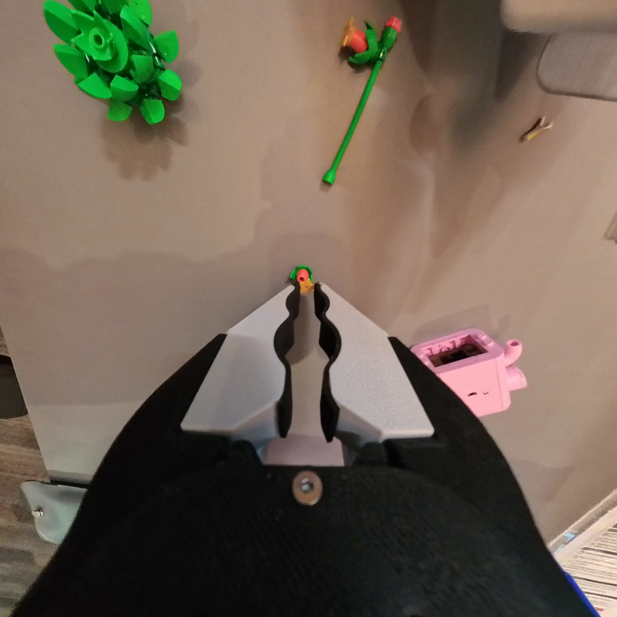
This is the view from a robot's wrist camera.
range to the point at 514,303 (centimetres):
17.4
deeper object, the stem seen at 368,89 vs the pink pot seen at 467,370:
pink pot
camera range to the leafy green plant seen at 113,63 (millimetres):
105
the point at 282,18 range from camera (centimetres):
12.2
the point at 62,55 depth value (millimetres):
98
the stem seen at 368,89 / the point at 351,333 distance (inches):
4.8
